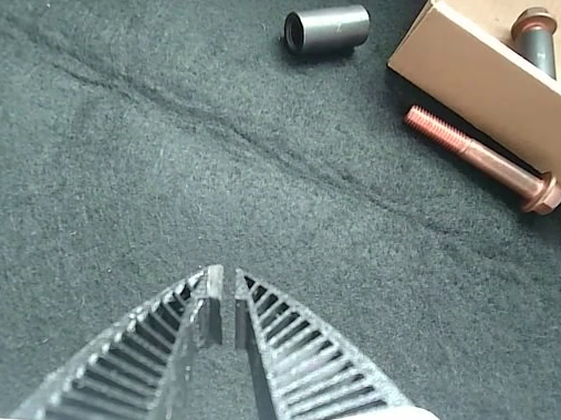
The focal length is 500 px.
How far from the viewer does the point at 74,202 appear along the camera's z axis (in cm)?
17.8

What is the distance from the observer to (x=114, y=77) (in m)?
0.201

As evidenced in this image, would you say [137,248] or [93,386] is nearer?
[93,386]

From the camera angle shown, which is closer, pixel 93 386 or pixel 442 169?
pixel 93 386

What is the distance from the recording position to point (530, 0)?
283 millimetres

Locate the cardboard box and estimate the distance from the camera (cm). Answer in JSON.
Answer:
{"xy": [491, 85], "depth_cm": 21.6}

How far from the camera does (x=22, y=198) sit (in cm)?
17.3

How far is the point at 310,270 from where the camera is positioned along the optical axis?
0.637 feet

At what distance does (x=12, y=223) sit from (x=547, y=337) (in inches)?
8.32

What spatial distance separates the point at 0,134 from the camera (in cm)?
17.9

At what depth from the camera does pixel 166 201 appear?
0.188m

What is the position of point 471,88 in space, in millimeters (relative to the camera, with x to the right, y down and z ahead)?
(83, -53, 223)

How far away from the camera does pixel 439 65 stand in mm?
222

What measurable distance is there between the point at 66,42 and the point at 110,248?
8.8 centimetres

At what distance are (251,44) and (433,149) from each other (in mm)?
95

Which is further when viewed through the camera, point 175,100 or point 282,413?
point 175,100

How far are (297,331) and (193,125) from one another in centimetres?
12.1

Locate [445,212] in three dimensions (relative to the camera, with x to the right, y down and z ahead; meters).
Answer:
(0.071, 0.001, 0.221)
